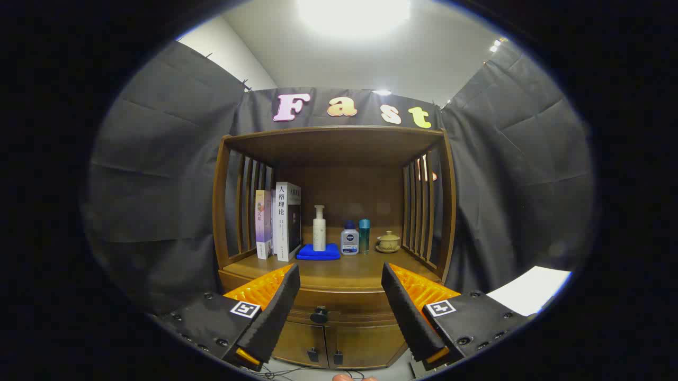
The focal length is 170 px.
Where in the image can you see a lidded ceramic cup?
[389,242]

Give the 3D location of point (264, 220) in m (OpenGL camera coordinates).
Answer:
(-0.228, -0.077, -0.460)

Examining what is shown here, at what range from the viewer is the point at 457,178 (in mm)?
1018

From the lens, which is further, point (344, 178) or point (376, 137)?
point (344, 178)

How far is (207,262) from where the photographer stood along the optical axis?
66.2cm

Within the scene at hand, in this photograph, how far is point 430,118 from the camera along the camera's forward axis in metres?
1.351

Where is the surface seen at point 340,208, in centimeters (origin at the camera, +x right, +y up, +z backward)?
(-1.0, -4.7, -66.3)

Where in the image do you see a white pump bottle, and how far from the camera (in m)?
[319, 228], 0.554 m

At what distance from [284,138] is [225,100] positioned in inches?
44.86

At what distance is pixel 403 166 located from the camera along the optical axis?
637 mm

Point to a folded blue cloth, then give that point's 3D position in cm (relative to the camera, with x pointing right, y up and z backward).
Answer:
(311, 254), at (-9.7, -19.9, -49.3)

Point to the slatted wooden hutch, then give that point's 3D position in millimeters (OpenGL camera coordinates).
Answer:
[333,143], at (-24, 161, -427)

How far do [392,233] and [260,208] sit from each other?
48.2 cm

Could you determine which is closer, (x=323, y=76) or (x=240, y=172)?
(x=240, y=172)

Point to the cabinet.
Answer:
(332, 338)

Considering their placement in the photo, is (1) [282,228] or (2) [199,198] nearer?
(1) [282,228]

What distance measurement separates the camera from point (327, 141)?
1.365 ft

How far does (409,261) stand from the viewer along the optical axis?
0.458m

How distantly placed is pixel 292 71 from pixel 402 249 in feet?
9.488

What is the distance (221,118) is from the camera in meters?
0.881

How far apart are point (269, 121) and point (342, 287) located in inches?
54.83

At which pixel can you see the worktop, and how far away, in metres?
(339,272), 0.404 metres

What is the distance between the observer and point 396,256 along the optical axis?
0.517 meters
